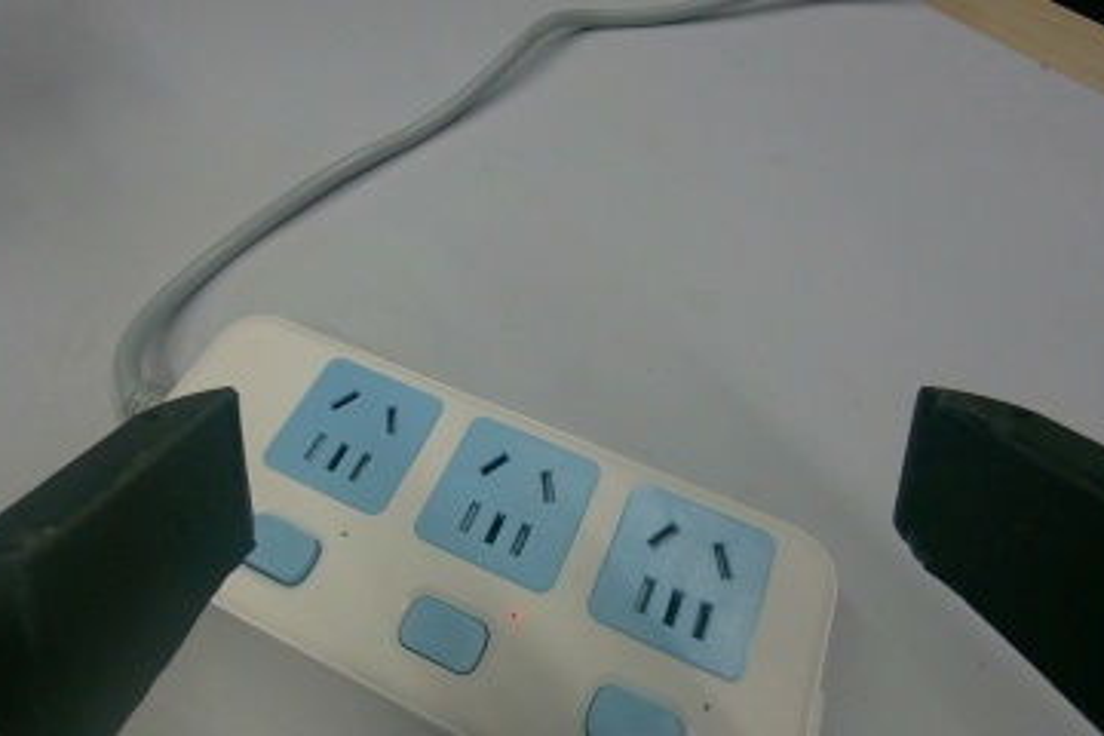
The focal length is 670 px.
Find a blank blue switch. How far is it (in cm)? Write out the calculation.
Location: (443, 633)
Endpoints: (406, 615), (482, 653)
Size in pixels = sqrt((482 - 406)^2 + (653 - 615)^2) = 85 px
True size ≈ 1.8 cm
Depth = focal length * true size / size in pixels = 670 * 1.8 / 85 = 14.2 cm
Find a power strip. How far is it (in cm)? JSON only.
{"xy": [550, 593], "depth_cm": 14.2}
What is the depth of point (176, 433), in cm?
7.6
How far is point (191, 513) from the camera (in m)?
0.08
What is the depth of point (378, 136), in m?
0.27
